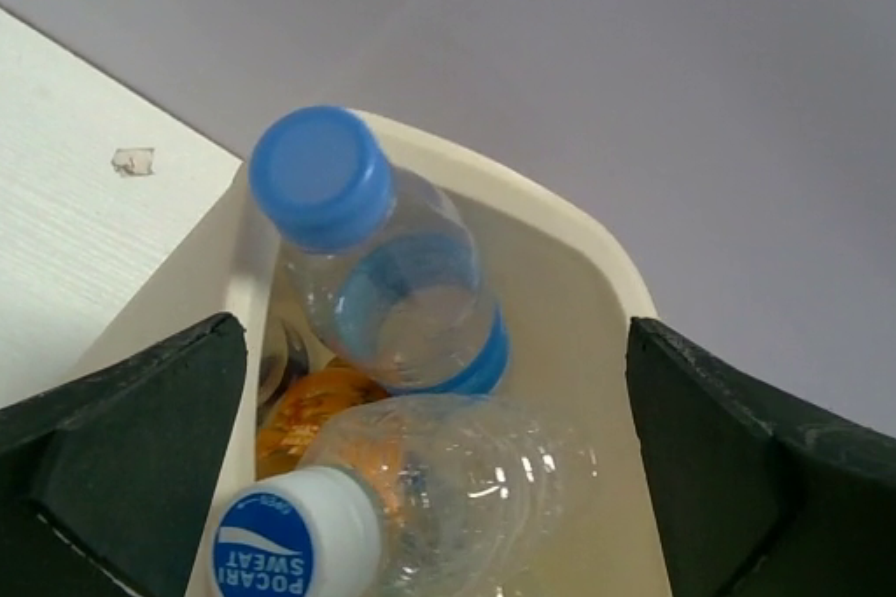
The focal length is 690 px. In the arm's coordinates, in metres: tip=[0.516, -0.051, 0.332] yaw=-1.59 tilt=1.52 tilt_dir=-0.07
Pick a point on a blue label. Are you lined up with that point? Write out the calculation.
Blue label: pixel (263, 540)
Where the gripper would land if it went straight down: (16, 547)
Offset right in the image ≈ -0.016 m, ignoring height (the point only appears right of the landing spot because of the viewpoint)
Offset up in the image ≈ -0.040 m
Image right, in the arm's axes = (cos(yaw), sin(yaw)) = (cos(-1.59), sin(-1.59)) = (-0.019, -1.000)
Image up, in the arm's axes = (-sin(yaw), cos(yaw)) = (1.000, -0.019)
Move = offset right · image right + offset up · image up = -0.016 · (-0.019, -1.000) + (-0.040) · (1.000, -0.019) = (-0.040, 0.017) m
Target = tip + move = (0.516, -0.051) + (-0.040, 0.017) = (0.476, -0.034) m
Distance to move = √((-0.040)² + 0.017²) = 0.043 m
Lined up (within 0.02 m)? 0.043 ≥ 0.02, so no
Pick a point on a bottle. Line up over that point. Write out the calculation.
Bottle: pixel (429, 324)
Where the gripper would land if it went straight down: (16, 547)
Offset right in the image ≈ 0.043 m
Offset up in the image ≈ 0.040 m
Image right, in the arm's axes = (cos(yaw), sin(yaw)) = (cos(-1.59), sin(-1.59)) = (-0.019, -1.000)
Image up, in the arm's axes = (-sin(yaw), cos(yaw)) = (1.000, -0.019)
Move = offset right · image right + offset up · image up = 0.043 · (-0.019, -1.000) + 0.040 · (1.000, -0.019) = (0.039, -0.044) m
Target = tip + move = (0.516, -0.051) + (0.039, -0.044) = (0.555, -0.095) m
Distance to move = √(0.039² + (-0.044)²) = 0.059 m
Lined up before moving (within 0.02 m)? 0.059 ≥ 0.02, so no
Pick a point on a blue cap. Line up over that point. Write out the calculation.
Blue cap: pixel (321, 175)
Where the gripper would land if it went straight down: (16, 547)
Offset right in the image ≈ -0.028 m, ignoring height (the point only appears right of the landing spot because of the viewpoint)
Offset up in the image ≈ 0.034 m
Image right, in the arm's axes = (cos(yaw), sin(yaw)) = (cos(-1.59), sin(-1.59)) = (-0.019, -1.000)
Image up, in the arm's axes = (-sin(yaw), cos(yaw)) = (1.000, -0.019)
Move = offset right · image right + offset up · image up = -0.028 · (-0.019, -1.000) + 0.034 · (1.000, -0.019) = (0.035, 0.027) m
Target = tip + move = (0.516, -0.051) + (0.035, 0.027) = (0.551, -0.024) m
Distance to move = √(0.035² + 0.027²) = 0.044 m
Lined up before moving (within 0.02 m)? 0.044 ≥ 0.02, so no
